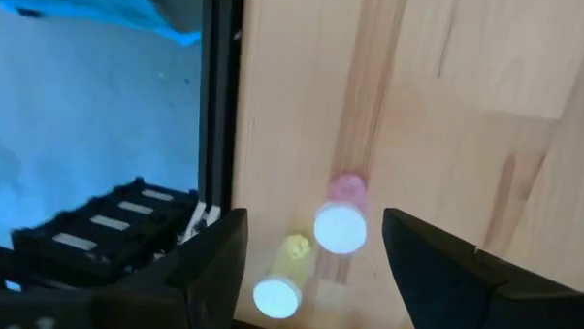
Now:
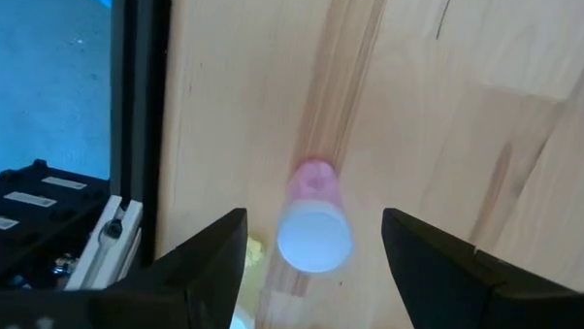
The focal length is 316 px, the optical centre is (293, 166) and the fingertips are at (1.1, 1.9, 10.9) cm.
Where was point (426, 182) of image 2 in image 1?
[441, 190]
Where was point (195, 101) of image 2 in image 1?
[258, 132]
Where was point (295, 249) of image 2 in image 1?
[333, 244]
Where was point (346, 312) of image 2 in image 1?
[381, 300]
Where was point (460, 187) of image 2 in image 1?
[471, 194]
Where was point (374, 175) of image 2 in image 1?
[397, 185]
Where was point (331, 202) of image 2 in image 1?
[356, 205]
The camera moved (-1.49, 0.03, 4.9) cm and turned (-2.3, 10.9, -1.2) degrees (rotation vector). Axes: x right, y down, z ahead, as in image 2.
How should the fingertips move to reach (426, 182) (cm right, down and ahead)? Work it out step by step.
Match in image 1: (441, 190)
Lens distortion: small
Without the rotation = (441, 190) rotated by (2.3, -10.9, 1.2) degrees = (372, 178)
Shift in x = 372 − 426 = -54 px
Pixels from centre = 372 − 293 = 79 px
Depth = (focal length × move right − pixels from centre × move ahead) / shift = (316 × (-1.49) − 79 × 4.9) / (-54) = (-470.84 − 387.1) / (-54) = -857.94 / (-54) = 15.9 cm
Right of the camera = (x − centre x) × depth / focal length = (426 − 293) × 15.9 / 316 = 6.7 cm
Down from the camera = (y − centre y) × depth / focal length = (182 − 166) × 15.9 / 316 = 0.8 cm
From the fingertips = (right, down, depth) − fingertips = (6.7, 0.8, 15.9) − (1.1, 1.9, 10.9) = (5.6, -1.1, 5.0) cm
Would the fingertips close on that exact spot? no
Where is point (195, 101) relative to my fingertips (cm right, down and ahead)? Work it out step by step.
Match in image 1: (258, 132)
Lens distortion: small
Without the rotation = (258, 132) rotated by (2.3, -10.9, 1.2) degrees = (196, 116)
Shift in y = 116 − 101 = 15 px
Pixels from centre = 116 − 166 = -50 px
Depth = (focal length × move down − pixels from centre × move ahead) / shift = (316 × 0.03 − (-50) × 4.9) / 15 = (9.48 − (-245)) / 15 = 254.48 / 15 = 17.0 cm
Right of the camera = (x − centre x) × depth / focal length = (195 − 293) × 17.0 / 316 = -5.3 cm
Down from the camera = (y − centre y) × depth / focal length = (101 − 166) × 17.0 / 316 = -3.5 cm
From the fingertips = (right, down, depth) − fingertips = (-5.3, -3.5, 17.0) − (1.1, 1.9, 10.9) = (-6.4, -5.4, 6.1) cm
Would the fingertips close on that exact spot? no
